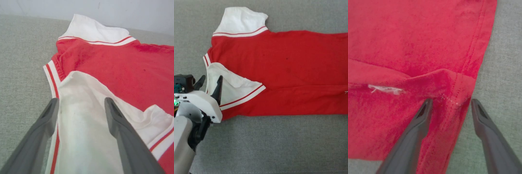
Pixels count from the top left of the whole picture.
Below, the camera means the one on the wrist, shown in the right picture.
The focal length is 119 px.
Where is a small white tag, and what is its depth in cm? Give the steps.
Location: (386, 89)
Edges: (370, 88), (400, 92)
Apparent span = √((400 − 370)² + (92 − 88)²) = 30 px
True span ≈ 2.8 cm
Distance = focal length × true span / apparent span = 119 × 2.8 / 30 = 11.1 cm
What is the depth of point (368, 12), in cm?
13.6
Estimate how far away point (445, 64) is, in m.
0.123
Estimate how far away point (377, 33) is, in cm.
13.0
